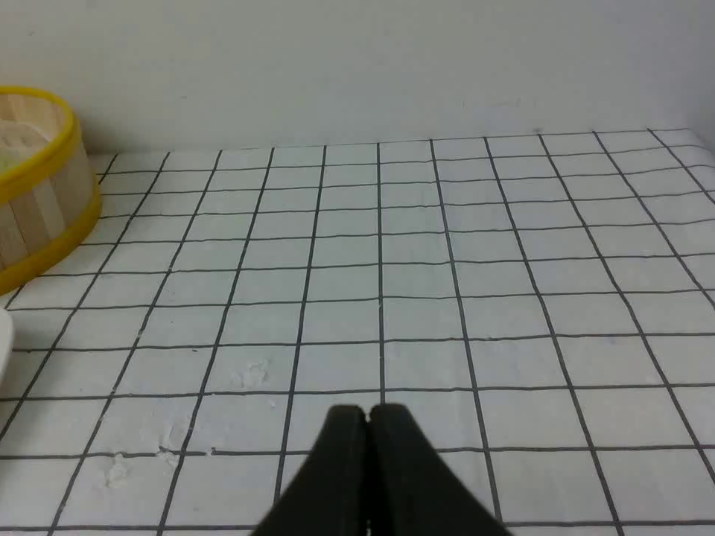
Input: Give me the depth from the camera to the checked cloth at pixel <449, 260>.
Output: 441 millimeters
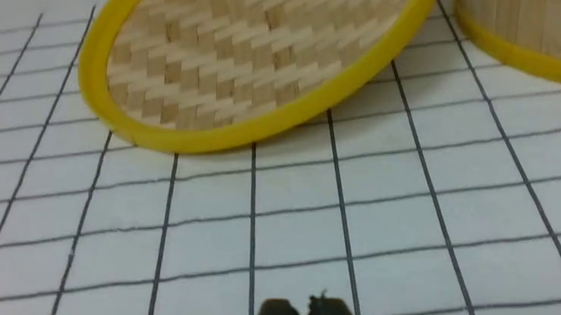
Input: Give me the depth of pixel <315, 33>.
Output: 452 millimeters
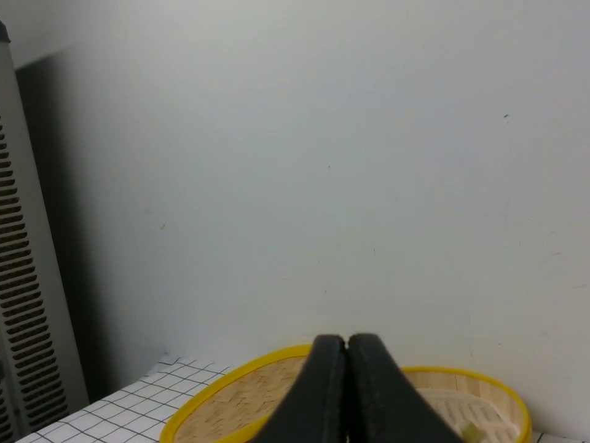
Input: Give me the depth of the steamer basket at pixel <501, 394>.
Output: 664 millimeters
